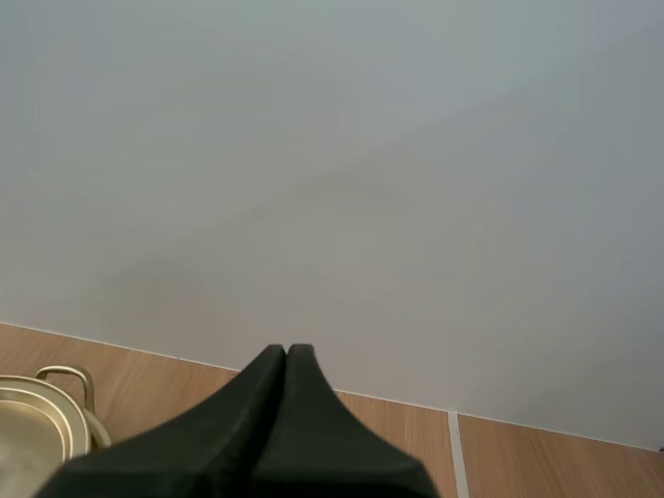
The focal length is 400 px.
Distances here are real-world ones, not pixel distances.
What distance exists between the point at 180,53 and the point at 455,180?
222mm

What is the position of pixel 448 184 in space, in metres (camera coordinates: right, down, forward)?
(0.089, -0.054, 0.315)

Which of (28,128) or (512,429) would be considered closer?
(28,128)

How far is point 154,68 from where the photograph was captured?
0.288 metres

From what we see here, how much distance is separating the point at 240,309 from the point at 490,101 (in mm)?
311

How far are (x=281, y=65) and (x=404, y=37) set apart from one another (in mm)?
84

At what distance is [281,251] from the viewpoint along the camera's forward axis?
1.237 ft

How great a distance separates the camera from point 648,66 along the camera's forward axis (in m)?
0.252

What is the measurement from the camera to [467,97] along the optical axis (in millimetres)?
274

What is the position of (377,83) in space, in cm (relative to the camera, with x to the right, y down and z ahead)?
(2.9, -11.7, 27.6)

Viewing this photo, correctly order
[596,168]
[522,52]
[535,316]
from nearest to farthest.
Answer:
[522,52]
[596,168]
[535,316]

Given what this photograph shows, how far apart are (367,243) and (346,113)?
11.6cm

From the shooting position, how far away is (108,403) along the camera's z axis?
1.453ft

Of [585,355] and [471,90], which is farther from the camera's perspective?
[585,355]

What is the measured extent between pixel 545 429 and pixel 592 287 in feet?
0.776

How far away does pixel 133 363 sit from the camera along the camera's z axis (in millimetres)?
488

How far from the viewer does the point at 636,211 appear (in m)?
0.310

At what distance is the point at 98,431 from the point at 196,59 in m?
0.315

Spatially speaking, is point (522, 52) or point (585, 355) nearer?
point (522, 52)

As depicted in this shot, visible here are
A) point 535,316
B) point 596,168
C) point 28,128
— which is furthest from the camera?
point 535,316

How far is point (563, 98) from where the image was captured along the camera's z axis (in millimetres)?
267

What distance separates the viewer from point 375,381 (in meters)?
0.483

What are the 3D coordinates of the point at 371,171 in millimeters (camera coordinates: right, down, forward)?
(29, -64, 317)
